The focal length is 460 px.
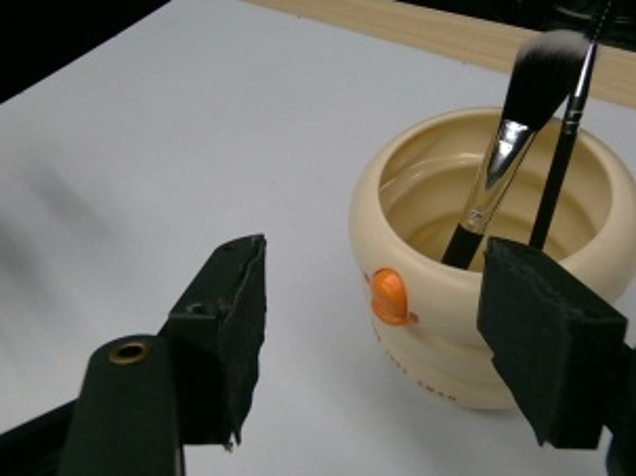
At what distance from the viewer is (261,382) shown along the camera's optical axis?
0.238 metres

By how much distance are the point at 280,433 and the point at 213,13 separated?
18.73 inches

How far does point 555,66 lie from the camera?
0.500 ft

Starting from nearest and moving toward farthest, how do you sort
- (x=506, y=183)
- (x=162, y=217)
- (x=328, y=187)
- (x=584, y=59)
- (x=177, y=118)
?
(x=584, y=59), (x=506, y=183), (x=328, y=187), (x=162, y=217), (x=177, y=118)

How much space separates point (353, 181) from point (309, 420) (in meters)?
0.158

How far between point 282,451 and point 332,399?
1.32 inches

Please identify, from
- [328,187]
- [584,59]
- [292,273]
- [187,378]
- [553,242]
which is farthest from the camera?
[328,187]

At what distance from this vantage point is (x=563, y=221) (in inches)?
7.71

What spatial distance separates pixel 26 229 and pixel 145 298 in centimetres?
14.8

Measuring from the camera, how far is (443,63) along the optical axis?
0.369m

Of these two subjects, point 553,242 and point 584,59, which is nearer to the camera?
point 584,59

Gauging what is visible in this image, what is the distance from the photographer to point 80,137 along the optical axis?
0.425 metres

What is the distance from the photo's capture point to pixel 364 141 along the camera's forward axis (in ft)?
1.089

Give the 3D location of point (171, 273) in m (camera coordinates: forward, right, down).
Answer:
(0.299, -0.096, 0.023)

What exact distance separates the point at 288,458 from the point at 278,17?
431 millimetres

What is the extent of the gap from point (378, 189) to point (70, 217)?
28.8cm

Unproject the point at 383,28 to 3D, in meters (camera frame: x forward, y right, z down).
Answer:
(0.464, 0.067, -0.215)

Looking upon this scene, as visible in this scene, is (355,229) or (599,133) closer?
(355,229)

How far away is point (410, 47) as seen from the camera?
39.5 centimetres

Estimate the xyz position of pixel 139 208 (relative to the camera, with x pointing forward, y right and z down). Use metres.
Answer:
(0.346, -0.134, -0.022)

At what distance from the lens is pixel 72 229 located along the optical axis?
1.146ft

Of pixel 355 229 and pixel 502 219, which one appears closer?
pixel 355 229

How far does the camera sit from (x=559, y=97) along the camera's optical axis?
0.512ft
